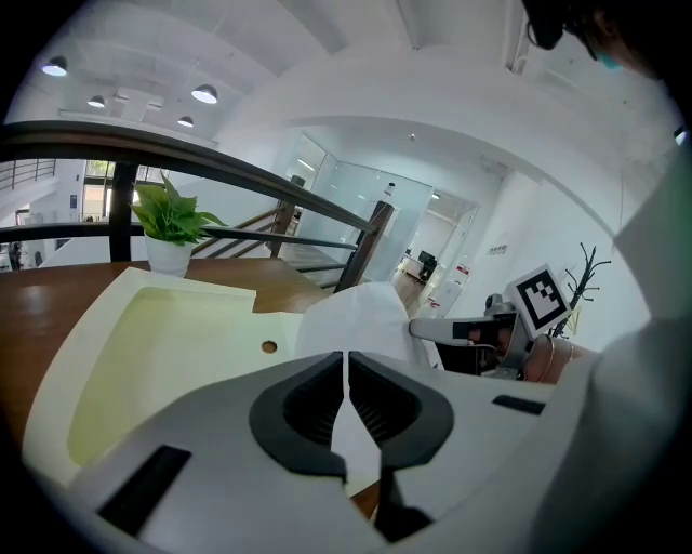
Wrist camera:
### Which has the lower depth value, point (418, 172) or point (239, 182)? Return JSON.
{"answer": "point (239, 182)"}

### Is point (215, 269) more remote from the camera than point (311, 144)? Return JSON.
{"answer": false}

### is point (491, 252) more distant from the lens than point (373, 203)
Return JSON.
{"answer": false}

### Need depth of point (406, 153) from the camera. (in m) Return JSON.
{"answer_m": 2.80}

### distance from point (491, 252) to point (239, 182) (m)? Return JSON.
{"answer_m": 2.47}

